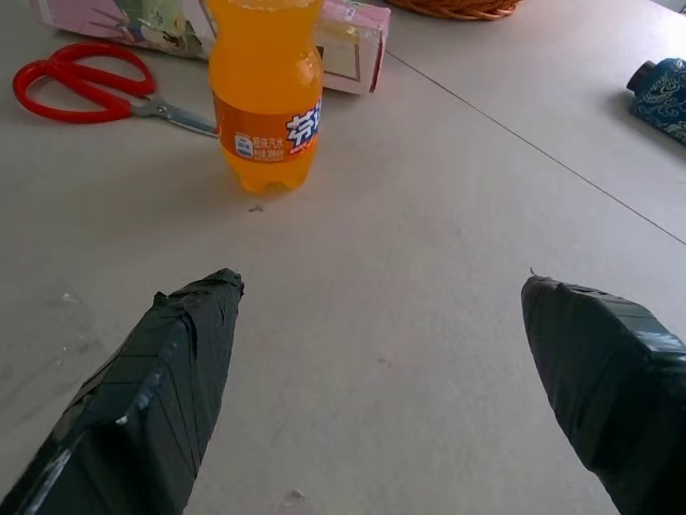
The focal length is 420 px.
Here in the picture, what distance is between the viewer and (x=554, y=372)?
87 mm

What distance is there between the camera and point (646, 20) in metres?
0.445

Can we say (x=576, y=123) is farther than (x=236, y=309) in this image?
Yes

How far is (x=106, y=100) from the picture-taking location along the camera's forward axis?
277mm

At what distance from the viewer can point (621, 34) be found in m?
0.430

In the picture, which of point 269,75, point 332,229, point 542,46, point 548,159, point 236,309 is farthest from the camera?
point 542,46

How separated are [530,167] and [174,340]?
29.3 centimetres

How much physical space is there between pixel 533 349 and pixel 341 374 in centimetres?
11.1

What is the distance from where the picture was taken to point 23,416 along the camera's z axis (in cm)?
17.1

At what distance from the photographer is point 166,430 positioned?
63mm

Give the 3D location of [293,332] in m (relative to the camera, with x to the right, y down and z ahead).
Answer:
(-0.021, 0.037, 0.205)

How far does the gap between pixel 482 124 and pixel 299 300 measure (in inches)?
8.07

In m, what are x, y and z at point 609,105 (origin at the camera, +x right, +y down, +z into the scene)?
(0.231, -0.128, 0.356)

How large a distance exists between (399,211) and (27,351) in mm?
201

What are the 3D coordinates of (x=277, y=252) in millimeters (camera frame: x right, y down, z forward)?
(-33, -2, 232)

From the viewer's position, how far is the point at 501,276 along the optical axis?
23.9cm

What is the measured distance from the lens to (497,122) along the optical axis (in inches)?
12.66

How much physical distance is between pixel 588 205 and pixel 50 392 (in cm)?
32.1

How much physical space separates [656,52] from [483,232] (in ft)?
1.079

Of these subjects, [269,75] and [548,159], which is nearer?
[269,75]

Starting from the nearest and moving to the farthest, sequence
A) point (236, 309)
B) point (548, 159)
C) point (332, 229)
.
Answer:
point (236, 309) < point (332, 229) < point (548, 159)

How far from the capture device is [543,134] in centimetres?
32.0
